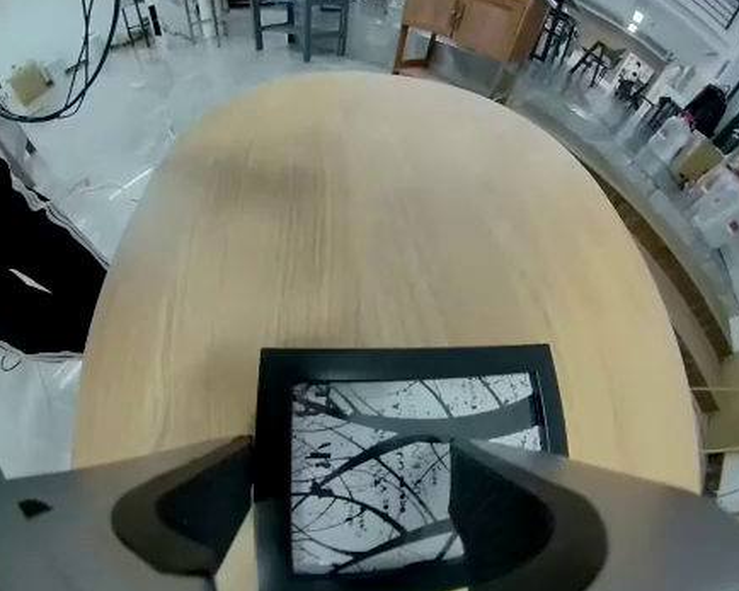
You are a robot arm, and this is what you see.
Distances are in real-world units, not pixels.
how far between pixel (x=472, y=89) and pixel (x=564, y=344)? ~60.8 inches
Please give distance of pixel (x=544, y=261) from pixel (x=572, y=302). ~1.7 inches
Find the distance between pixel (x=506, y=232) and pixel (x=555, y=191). ~5.2 inches
